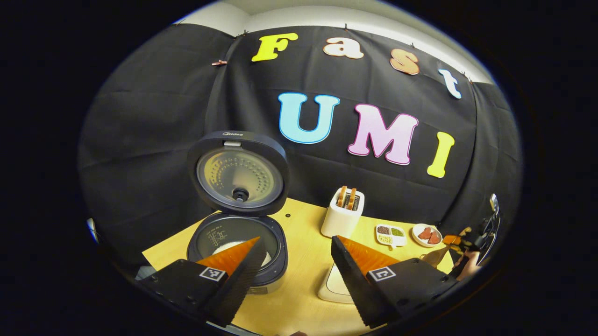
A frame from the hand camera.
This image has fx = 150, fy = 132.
What's the straight distance from point (396, 102) over to the dark rice cooker seen at (251, 229)?
0.921 m
At what distance from the camera does the dark rice cooker seen at (251, 229) appear?
0.375 m
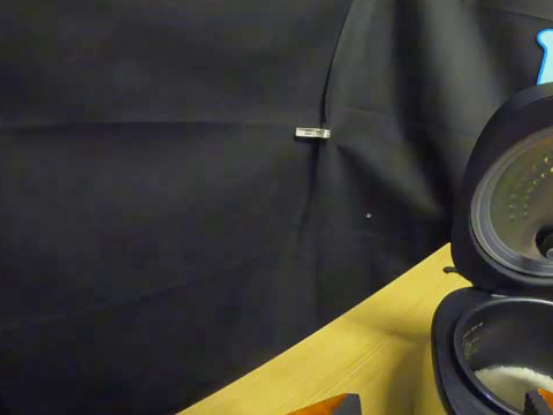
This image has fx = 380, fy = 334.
What's the straight distance from the light wooden bench seen at (353, 385) over to point (137, 189)?
0.539 m
At what distance from the camera does the light wooden bench seen at (353, 385) appear?
0.387 m
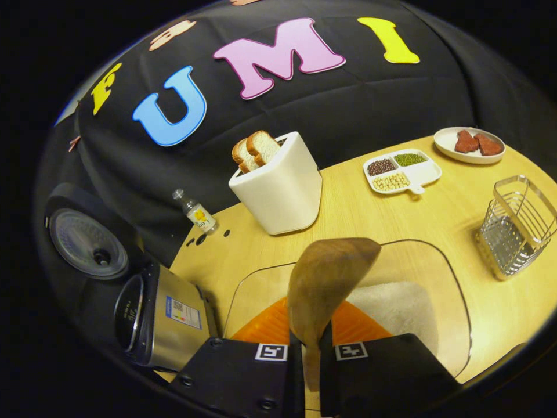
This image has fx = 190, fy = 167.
What's the straight distance from the wooden spoon seen at (326, 284) over to point (338, 211)?
0.292 m
At what distance from the camera does the wooden spoon seen at (326, 284) appear?
0.086 m
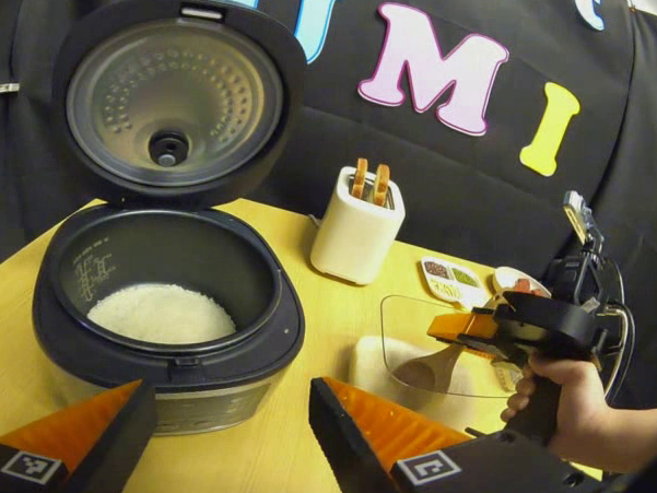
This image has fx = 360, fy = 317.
What's the straight distance from the rice cooker seen at (168, 318) over to the worktop seen at (234, 482)?
0.212 m
At what distance from the camera does the worktop seen at (234, 482) appear?
0.250 m
